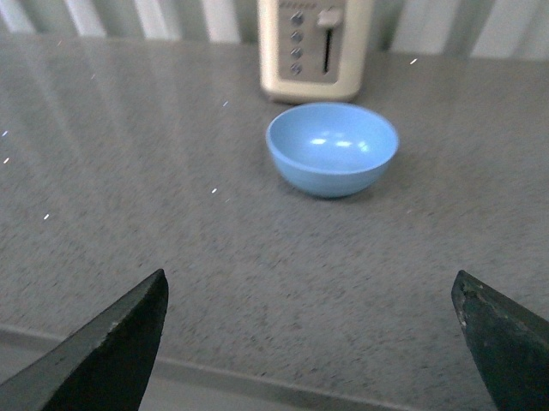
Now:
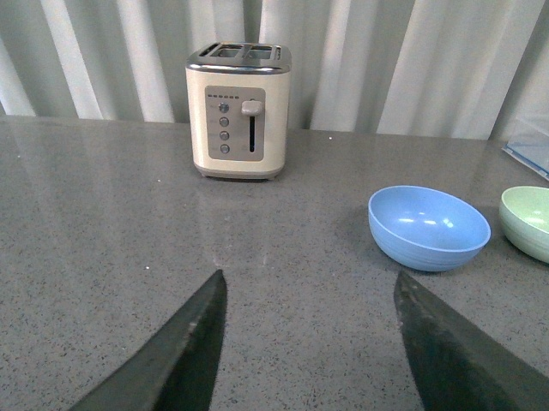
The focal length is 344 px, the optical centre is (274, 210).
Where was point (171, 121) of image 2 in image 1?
[237, 41]
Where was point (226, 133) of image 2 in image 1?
[299, 50]
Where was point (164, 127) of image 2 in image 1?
[230, 47]
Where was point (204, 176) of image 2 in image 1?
[272, 101]
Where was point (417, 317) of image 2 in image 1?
on the gripper
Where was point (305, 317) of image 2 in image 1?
[375, 253]
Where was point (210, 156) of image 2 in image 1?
[279, 76]
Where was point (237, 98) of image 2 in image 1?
[314, 6]
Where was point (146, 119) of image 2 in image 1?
[212, 39]
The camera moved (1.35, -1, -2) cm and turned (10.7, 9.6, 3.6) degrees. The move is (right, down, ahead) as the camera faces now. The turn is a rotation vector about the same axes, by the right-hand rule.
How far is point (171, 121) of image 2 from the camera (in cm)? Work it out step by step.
Same point in image 1: (237, 41)
Lens distortion: small
Corrected for the turn = (237, 41) rotated by (-10.7, -9.6, -3.6) degrees = (173, 115)
Parallax in y = 115 − 121 = -6 px, too small to triangulate
Depth ≈ 79.3 cm
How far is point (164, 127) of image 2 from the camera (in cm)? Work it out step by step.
Same point in image 1: (230, 47)
Lens distortion: small
Corrected for the turn = (230, 47) rotated by (-10.7, -9.6, -3.6) degrees = (166, 120)
Parallax in y = 120 − 127 = -7 px, too small to triangulate
Depth ≈ 77.9 cm
